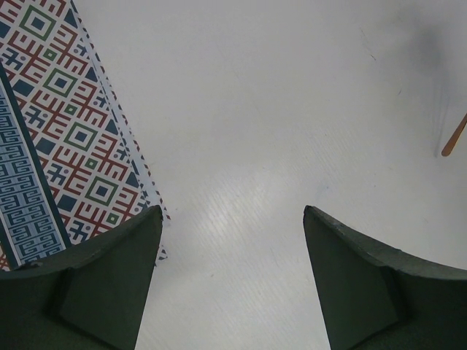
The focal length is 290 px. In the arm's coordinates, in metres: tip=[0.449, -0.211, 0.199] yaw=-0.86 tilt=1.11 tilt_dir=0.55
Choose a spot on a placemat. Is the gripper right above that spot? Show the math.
Placemat: at (66, 131)
Spot straight below the gripper: (185, 225)
Offset right in the image ~ -0.128 m
Offset up in the image ~ 0.095 m
Image right, in the arm's axes = (cos(yaw), sin(yaw)) = (cos(-0.86), sin(-0.86)) = (0.652, -0.758)
Image up, in the arm's axes = (-sin(yaw), cos(yaw)) = (0.758, 0.652)
Move = offset right * image right + offset up * image up = -0.128 * (0.652, -0.758) + 0.095 * (0.758, 0.652) = (-0.011, 0.159) m
New position = tip + move = (0.449, -0.211) + (-0.011, 0.159) = (0.438, -0.052) m
Length of the move = sqrt((-0.011)**2 + 0.159**2) = 0.159 m
Lined up (within 0.02 m)? 0.159 >= 0.02, so no
